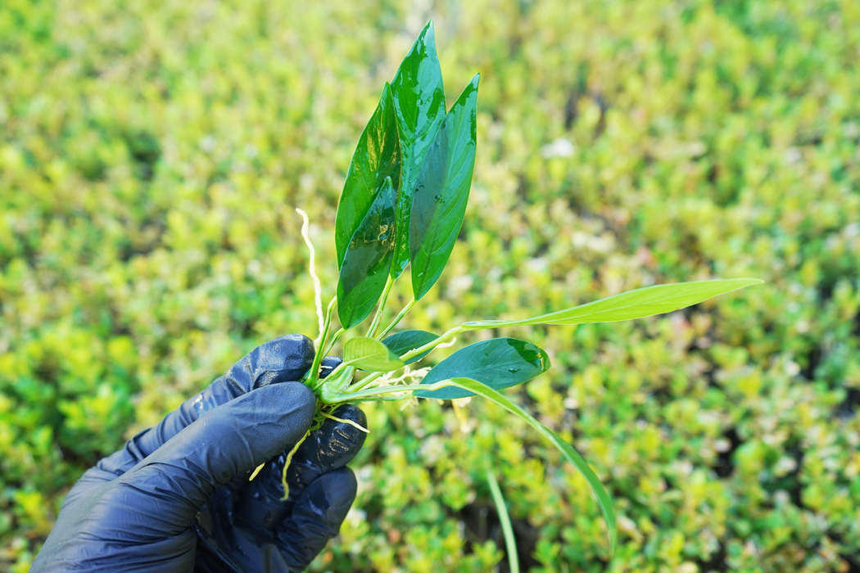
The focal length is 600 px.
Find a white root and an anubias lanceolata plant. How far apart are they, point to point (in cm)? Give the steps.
White root: at (313, 274), depth ≈ 19.1 cm
Anubias lanceolata plant: at (423, 241), depth ≈ 17.5 cm
Difference across the image ≈ 3.6 cm
Depth difference = 19.1 − 17.5 = 1.6 cm
Total distance = √(difference across the image² + depth difference²) = √(3.6² + 1.6²) = 3.9 cm
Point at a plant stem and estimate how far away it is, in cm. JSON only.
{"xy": [385, 392], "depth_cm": 18.0}
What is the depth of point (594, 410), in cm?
27.6
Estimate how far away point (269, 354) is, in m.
0.216
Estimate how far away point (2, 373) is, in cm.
28.4
